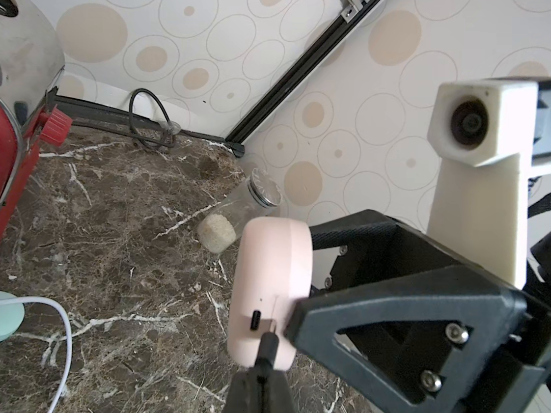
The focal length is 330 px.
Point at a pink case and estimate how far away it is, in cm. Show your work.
Location: (275, 252)
Edges: (233, 287), (302, 298)
Size in the image = sqrt((302 - 233)^2 + (298 - 287)^2) = 70 px
Actual size ≈ 2.6 cm
Distance from the camera = focal length * actual size / size in the image = 330 * 2.6 / 70 = 12.3 cm
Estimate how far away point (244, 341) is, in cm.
12.2
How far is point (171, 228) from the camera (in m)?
0.551
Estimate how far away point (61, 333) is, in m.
0.351
